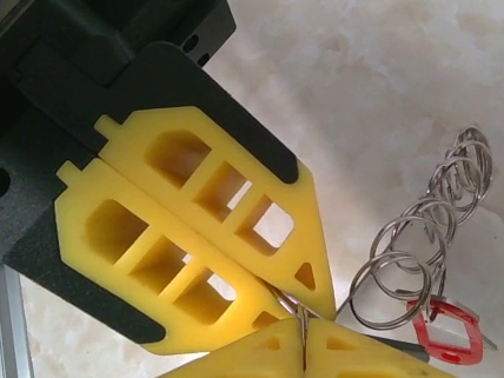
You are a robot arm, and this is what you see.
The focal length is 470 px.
The red-tagged key at (x=445, y=333) sits on which side of the fingers, left or right?
A: left
B: right

B

How much more forward travel do the fingers need to be level with the red-tagged key at (x=445, y=333)?
A: 8.2 cm
B: 16.4 cm

A

